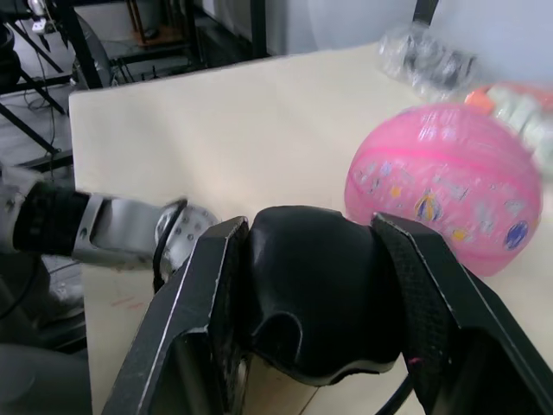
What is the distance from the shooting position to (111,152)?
541mm

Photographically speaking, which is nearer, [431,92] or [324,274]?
[324,274]

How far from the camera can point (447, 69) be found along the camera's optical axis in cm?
62.2

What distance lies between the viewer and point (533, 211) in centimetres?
27.1

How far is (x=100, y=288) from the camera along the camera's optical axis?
35.4 centimetres

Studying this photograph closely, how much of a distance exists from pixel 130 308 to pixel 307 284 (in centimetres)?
32.0

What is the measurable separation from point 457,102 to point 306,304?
0.661 m

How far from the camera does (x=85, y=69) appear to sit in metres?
1.308

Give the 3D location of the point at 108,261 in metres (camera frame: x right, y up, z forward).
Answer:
(-0.141, -0.047, 0.283)

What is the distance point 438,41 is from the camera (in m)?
0.674

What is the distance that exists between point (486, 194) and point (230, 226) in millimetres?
239

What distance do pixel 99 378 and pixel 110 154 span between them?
0.355 m

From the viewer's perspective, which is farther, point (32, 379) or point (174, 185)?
point (174, 185)

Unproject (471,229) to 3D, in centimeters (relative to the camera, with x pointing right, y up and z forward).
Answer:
(15.0, -1.9, 26.2)

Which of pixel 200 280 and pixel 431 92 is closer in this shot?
pixel 200 280

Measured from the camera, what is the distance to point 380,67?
75.2 cm

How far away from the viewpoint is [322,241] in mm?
82

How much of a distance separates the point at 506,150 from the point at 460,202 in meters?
0.058

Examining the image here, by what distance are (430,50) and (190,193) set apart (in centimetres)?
54.2

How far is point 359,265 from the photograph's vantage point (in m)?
0.079

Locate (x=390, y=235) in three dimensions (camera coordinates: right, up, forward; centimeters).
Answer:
(2.8, -0.8, 8.4)

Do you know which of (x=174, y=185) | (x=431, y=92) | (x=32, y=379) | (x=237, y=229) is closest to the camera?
(x=237, y=229)

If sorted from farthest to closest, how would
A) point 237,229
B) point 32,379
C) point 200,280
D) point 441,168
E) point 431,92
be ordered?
point 431,92 → point 32,379 → point 441,168 → point 237,229 → point 200,280
